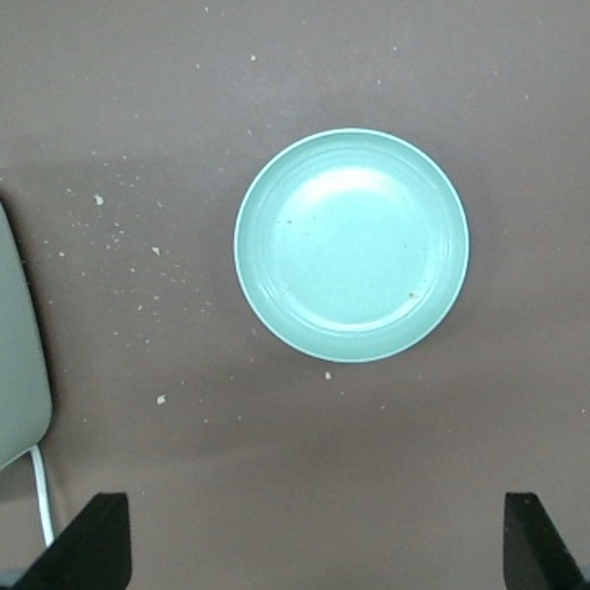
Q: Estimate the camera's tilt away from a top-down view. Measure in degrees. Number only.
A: 9
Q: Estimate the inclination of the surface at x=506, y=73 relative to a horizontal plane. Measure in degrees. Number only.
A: 0
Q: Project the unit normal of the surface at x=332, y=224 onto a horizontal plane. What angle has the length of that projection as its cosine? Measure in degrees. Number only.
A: 89
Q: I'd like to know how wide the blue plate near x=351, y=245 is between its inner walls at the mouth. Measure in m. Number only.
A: 0.186
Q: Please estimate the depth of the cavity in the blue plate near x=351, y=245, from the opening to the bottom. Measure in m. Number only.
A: 0.016
